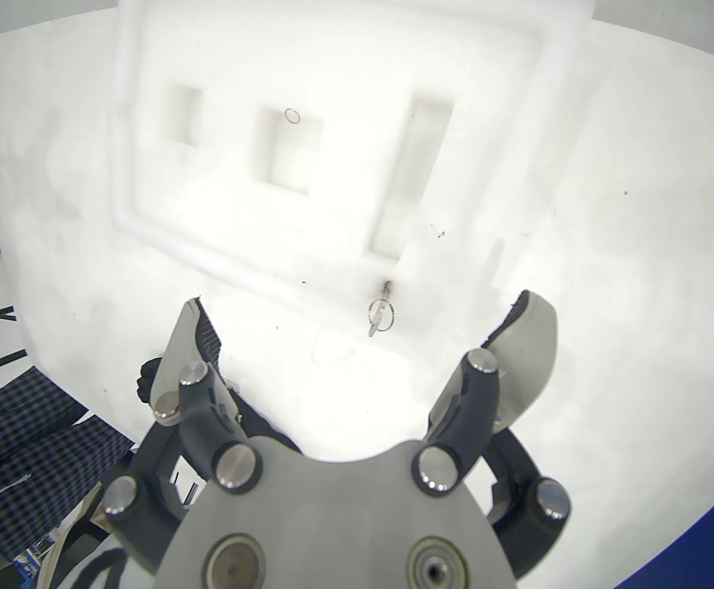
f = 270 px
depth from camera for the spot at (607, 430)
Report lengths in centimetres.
roughly 18.3 cm
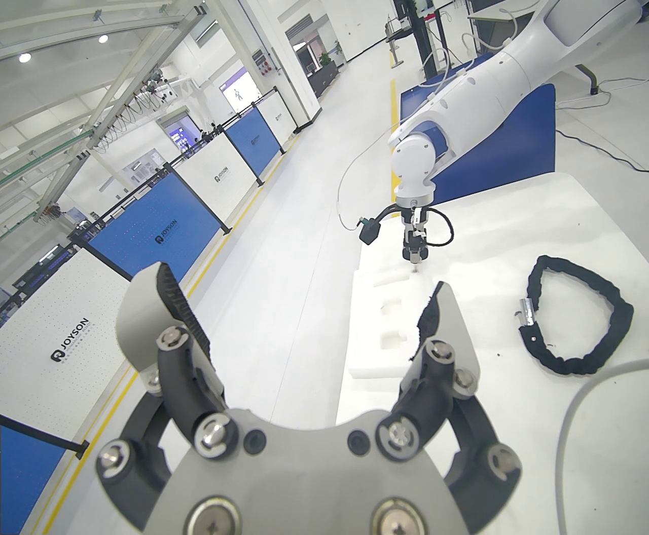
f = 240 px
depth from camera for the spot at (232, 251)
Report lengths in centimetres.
roughly 311.6 cm
